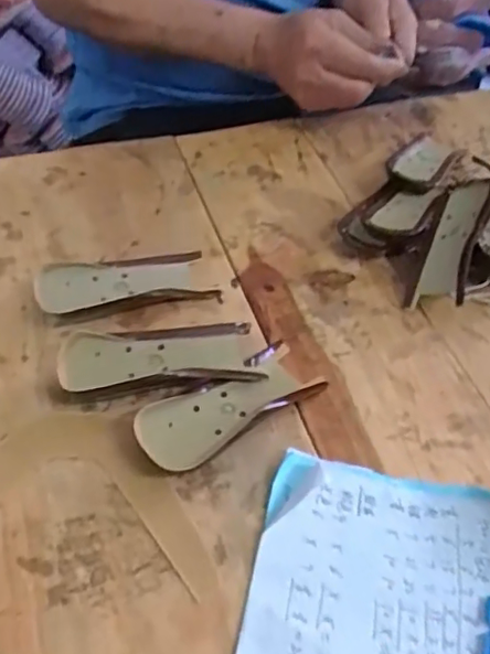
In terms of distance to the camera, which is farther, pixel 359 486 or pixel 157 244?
pixel 157 244

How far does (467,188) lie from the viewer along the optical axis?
500 mm

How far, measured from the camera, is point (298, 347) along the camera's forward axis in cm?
44.3

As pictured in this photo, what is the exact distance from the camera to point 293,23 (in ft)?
1.903

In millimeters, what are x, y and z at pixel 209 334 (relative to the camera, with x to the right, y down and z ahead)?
(-24, 5, 422)

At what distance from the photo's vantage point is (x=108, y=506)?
35.9cm

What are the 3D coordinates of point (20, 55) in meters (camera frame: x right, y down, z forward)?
(-0.551, -0.666, 1.550)

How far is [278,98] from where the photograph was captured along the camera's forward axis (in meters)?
0.792

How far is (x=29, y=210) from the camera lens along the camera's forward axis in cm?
51.1

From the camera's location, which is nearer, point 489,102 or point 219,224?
point 219,224

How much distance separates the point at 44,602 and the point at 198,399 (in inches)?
5.34

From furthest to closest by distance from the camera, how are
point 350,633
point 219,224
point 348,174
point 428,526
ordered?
point 348,174, point 219,224, point 428,526, point 350,633

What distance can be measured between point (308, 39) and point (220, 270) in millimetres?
235

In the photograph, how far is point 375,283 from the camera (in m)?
0.489

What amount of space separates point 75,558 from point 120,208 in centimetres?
29.0

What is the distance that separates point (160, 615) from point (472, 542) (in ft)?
0.567

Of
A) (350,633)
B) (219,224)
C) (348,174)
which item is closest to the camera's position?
(350,633)

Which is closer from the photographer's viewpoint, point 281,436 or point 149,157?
point 281,436

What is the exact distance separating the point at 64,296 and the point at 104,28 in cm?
37.2

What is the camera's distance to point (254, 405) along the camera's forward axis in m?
0.397

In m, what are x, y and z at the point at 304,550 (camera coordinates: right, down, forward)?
(0.032, 0.120, 0.348)

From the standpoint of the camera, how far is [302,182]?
1.871ft

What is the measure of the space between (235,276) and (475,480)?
0.714ft
